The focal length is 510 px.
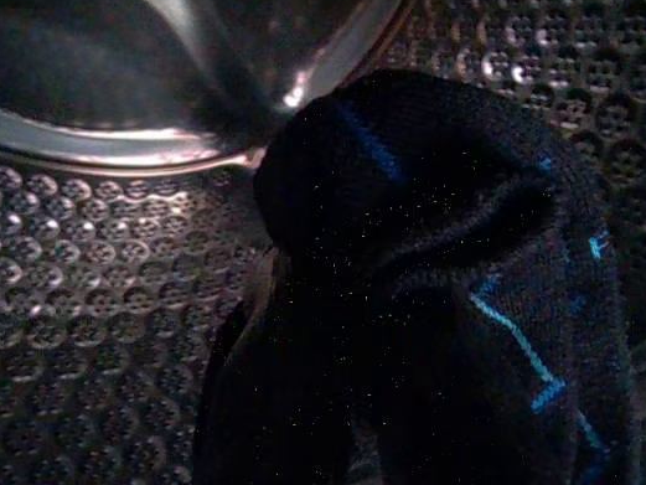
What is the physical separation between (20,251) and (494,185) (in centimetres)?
32.8

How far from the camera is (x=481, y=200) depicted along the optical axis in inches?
2.80

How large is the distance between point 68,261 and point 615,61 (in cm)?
35.3

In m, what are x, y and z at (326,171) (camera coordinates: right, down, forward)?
(0.001, -0.011, 0.077)

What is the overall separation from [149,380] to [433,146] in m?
0.276

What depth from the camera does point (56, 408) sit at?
0.900 feet

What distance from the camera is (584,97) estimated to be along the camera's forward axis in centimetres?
28.9

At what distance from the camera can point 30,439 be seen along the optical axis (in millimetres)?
260

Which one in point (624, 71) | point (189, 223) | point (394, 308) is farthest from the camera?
point (189, 223)

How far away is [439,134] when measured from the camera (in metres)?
0.075

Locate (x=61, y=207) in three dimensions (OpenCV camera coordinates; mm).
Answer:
(-182, -24, 348)

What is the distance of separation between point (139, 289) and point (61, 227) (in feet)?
0.225

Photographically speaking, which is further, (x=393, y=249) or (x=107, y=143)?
(x=107, y=143)

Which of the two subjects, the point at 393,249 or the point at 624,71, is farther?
the point at 624,71

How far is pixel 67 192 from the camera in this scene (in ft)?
1.165

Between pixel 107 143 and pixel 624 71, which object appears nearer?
pixel 624 71

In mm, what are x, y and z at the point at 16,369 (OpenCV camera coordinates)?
(-171, 71, 281)

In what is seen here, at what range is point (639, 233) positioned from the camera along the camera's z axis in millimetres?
260

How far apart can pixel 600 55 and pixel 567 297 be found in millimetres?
260

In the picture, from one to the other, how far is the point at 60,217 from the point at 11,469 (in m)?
0.162

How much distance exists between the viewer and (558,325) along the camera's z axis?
79mm

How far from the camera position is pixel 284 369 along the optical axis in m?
0.064

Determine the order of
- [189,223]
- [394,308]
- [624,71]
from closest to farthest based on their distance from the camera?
[394,308], [624,71], [189,223]
